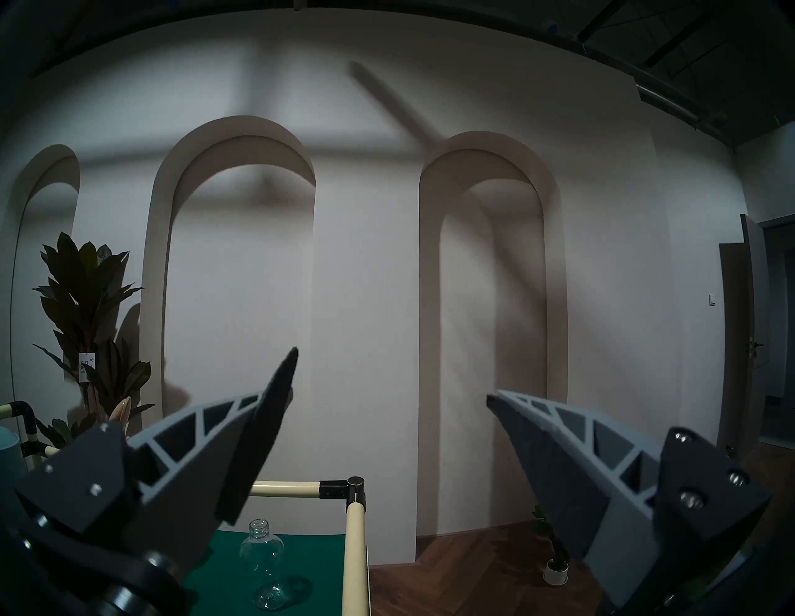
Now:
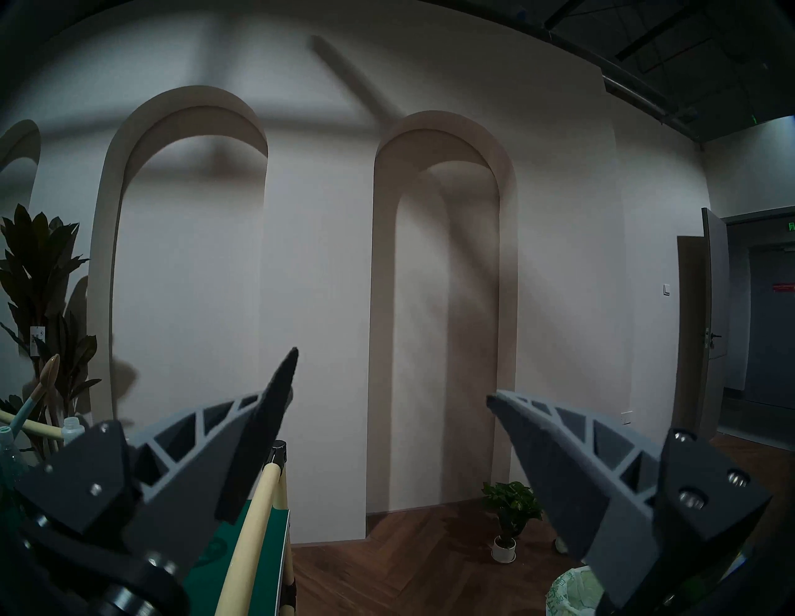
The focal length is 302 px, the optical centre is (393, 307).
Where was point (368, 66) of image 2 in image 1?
[407, 90]
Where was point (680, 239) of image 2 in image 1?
[722, 246]
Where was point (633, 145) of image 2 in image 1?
[671, 152]
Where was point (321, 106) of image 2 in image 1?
[365, 132]
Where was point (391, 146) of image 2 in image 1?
[433, 167]
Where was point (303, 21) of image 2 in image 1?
[341, 47]
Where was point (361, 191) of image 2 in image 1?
[406, 214]
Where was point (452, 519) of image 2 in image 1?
[502, 542]
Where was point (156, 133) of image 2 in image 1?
[202, 163]
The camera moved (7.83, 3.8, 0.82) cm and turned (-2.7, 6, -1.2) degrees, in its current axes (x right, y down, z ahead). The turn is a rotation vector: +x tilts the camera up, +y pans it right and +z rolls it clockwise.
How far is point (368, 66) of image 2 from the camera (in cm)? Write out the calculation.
In image 1: (407, 90)
Lens distortion: too large to triangulate
Estimated depth: about 142.4 cm
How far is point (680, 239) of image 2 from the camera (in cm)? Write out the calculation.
In image 1: (722, 246)
Lens distortion: too large to triangulate
Estimated depth: about 223.3 cm
